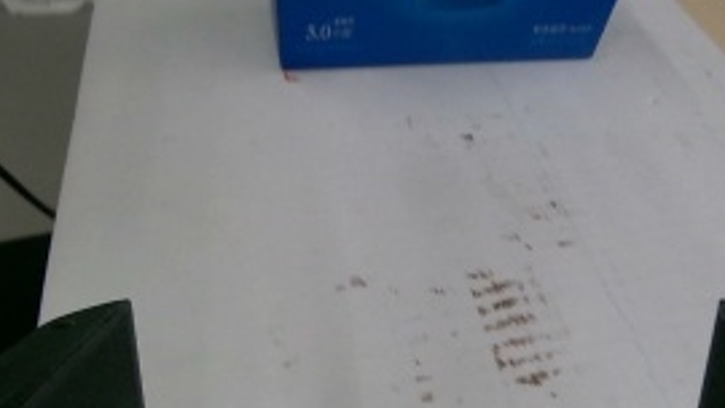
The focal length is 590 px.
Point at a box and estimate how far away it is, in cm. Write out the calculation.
Pixel: (366, 14)
Opposite edges: (275, 17), (608, 17)
Span in the image = 608 − 275 = 333 px
True span ≈ 24.3 cm
Depth = focal length × true span / span in the image = 590 × 24.3 / 333 = 43.1 cm
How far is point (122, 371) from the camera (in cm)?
8.6
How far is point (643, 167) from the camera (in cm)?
38.6
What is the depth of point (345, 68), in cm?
43.1
